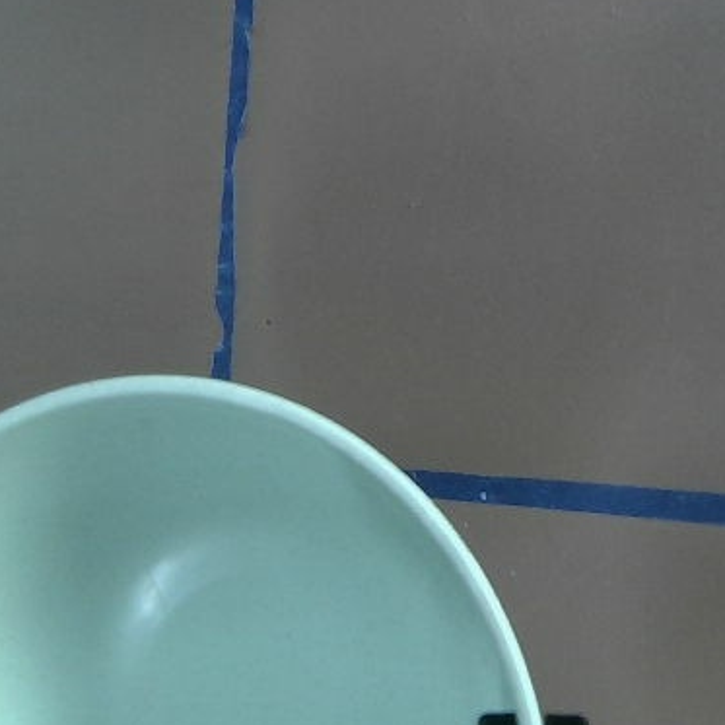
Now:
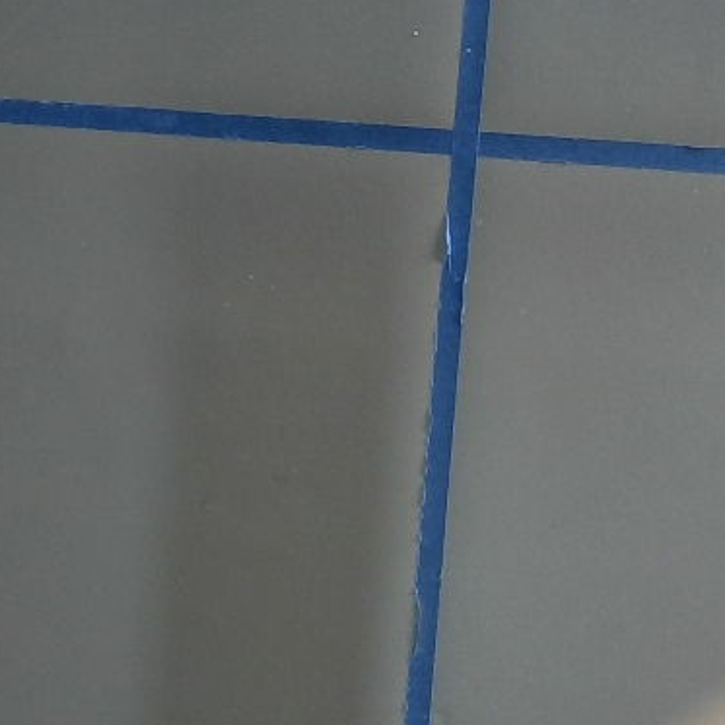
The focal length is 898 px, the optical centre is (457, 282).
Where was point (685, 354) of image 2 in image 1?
out of view
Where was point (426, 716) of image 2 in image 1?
out of view
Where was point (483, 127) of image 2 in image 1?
out of view
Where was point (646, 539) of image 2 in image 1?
out of view
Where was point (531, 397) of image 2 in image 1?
out of view
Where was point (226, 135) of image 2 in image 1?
out of view
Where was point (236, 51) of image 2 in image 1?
out of view
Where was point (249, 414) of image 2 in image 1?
out of view
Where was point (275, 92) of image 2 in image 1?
out of view
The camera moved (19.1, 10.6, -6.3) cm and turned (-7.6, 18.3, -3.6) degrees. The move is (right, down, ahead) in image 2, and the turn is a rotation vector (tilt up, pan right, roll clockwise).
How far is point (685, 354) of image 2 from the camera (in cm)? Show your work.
In image 1: out of view, so can't triangulate
Estimated depth ≈ 35.0 cm
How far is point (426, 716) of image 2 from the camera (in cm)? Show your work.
In image 1: out of view, so can't triangulate
Estimated depth ≈ 36.0 cm
